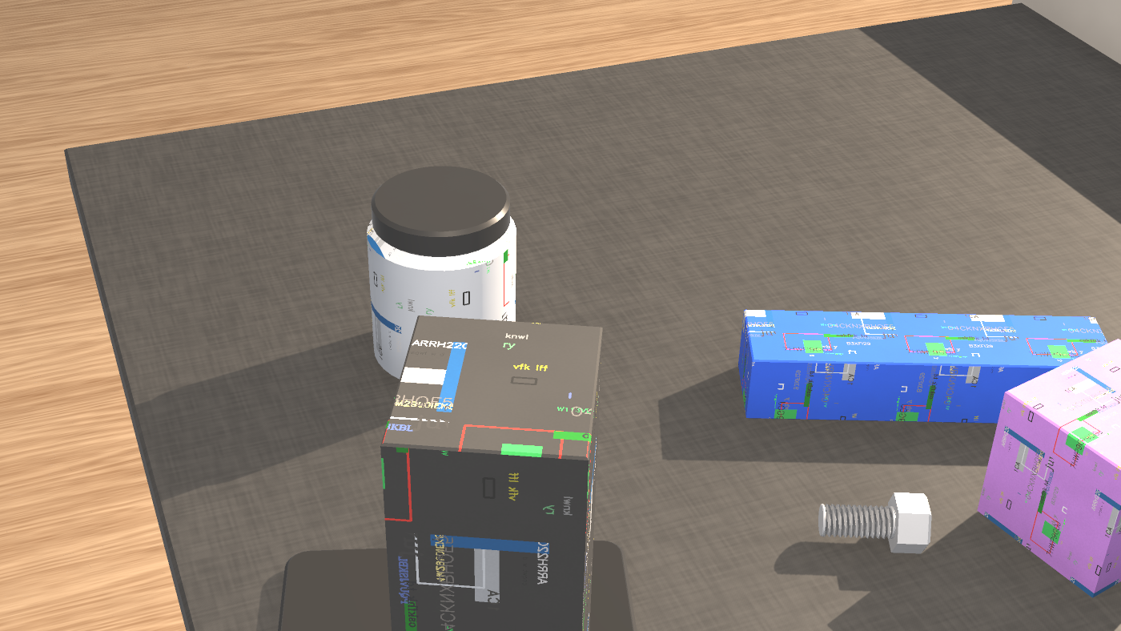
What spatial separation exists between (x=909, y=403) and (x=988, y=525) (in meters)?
0.084

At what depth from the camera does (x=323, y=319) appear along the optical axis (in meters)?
0.866

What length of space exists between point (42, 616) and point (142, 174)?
0.702 metres

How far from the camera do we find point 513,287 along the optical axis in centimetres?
80.5

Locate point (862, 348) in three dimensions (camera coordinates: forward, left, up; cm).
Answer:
(78.7, -15.7, -1.7)

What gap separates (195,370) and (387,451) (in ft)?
1.253

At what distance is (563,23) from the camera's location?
9.091 feet

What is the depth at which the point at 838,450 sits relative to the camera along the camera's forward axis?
778 mm

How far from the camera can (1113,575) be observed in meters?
0.693

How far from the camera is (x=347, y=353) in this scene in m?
0.839

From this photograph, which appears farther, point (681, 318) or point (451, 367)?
point (681, 318)

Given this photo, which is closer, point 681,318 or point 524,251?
point 681,318

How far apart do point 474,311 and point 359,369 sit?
8.5 cm

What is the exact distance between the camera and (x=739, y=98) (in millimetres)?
1113

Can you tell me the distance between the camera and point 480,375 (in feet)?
1.638

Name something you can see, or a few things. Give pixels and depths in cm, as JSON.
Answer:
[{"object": "box", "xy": [899, 363], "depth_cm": 77.7}, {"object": "bolt", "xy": [887, 521], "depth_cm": 70.9}]

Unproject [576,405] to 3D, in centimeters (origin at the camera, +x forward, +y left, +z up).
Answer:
(48.7, -0.5, -2.9)

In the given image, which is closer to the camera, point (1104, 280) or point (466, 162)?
point (1104, 280)
